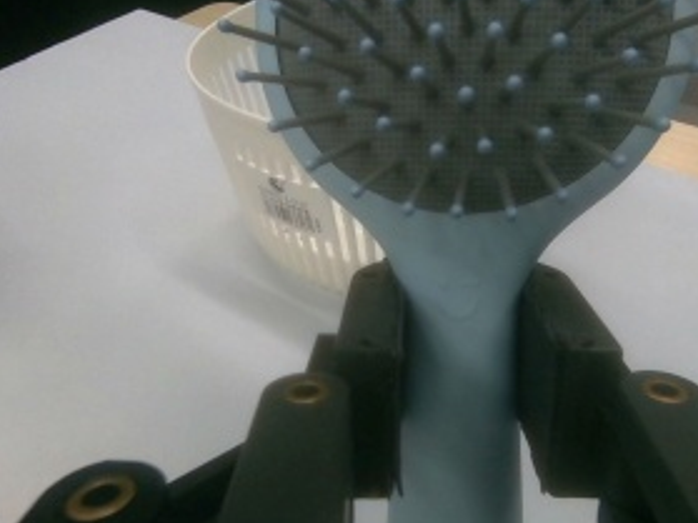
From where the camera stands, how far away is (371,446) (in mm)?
78

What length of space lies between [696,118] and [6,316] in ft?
5.604

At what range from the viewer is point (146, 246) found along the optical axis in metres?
0.322

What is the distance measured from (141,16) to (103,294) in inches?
14.60

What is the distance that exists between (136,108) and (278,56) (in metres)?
0.387

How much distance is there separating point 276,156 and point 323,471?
17.5 centimetres

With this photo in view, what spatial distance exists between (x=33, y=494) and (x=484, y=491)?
0.206 m

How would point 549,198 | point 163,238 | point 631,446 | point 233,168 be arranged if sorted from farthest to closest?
point 163,238 > point 233,168 > point 549,198 > point 631,446

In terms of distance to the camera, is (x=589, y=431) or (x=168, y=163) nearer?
(x=589, y=431)

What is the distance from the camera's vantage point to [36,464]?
0.235 meters

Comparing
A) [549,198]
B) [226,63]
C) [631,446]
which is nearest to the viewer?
[631,446]

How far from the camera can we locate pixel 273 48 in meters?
0.086

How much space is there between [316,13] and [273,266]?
0.223m

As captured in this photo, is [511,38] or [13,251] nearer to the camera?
[511,38]

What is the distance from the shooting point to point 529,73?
7.9 centimetres

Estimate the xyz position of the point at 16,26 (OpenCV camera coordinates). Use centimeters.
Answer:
(-42.8, -30.5, 75.5)

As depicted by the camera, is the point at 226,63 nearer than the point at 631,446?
No

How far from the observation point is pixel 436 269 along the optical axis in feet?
0.288

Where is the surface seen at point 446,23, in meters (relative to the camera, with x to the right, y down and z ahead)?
(0.015, -0.035, 0.079)

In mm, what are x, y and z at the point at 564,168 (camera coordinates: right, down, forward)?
(33, -14, 81)

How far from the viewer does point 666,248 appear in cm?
27.8

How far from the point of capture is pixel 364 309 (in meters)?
0.087

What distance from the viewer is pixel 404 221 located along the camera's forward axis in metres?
0.088
